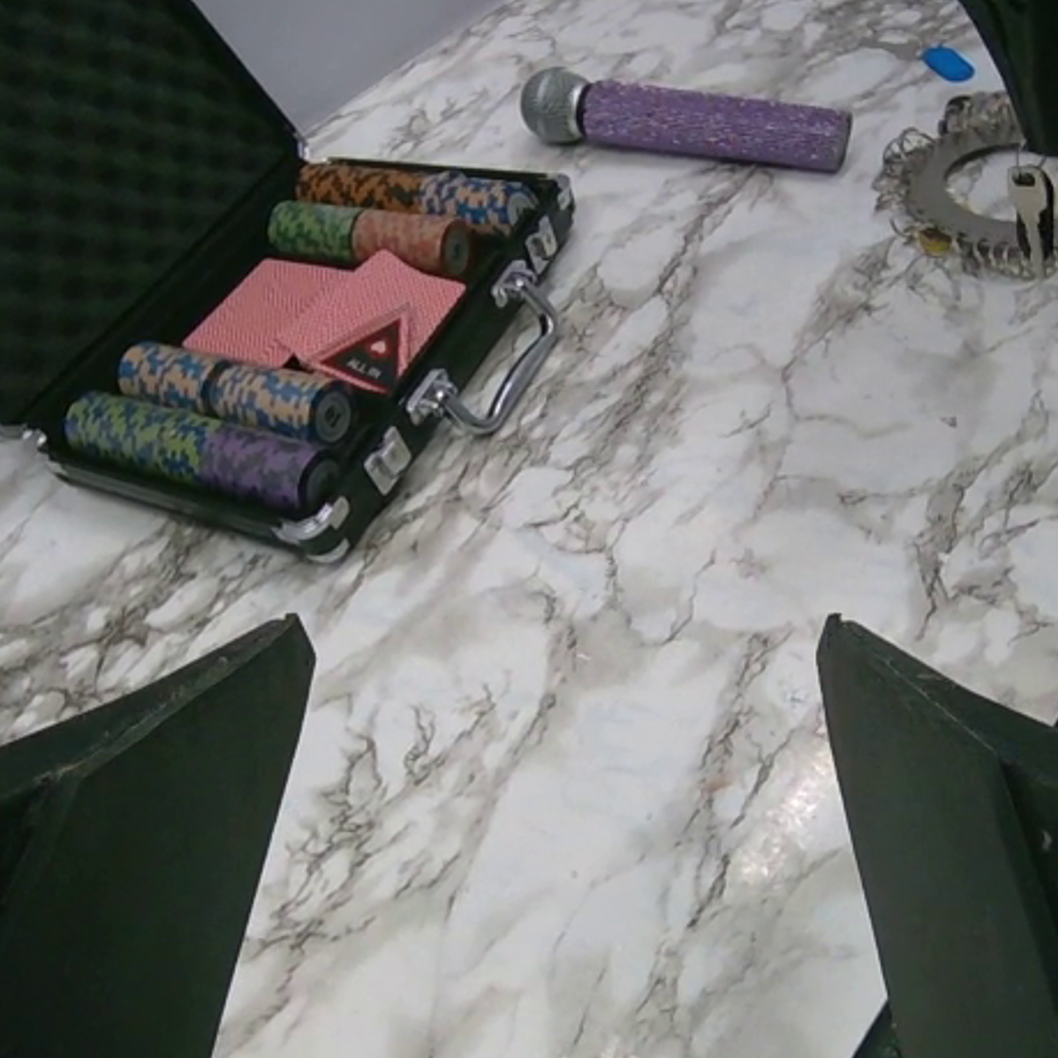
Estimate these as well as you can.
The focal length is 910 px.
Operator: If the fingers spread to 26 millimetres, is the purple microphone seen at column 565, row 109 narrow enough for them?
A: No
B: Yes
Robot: A
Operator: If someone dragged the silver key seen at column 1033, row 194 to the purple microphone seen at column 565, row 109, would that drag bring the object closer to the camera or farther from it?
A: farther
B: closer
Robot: A
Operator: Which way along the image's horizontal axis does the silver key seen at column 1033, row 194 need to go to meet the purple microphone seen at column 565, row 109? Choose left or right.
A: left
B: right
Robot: A
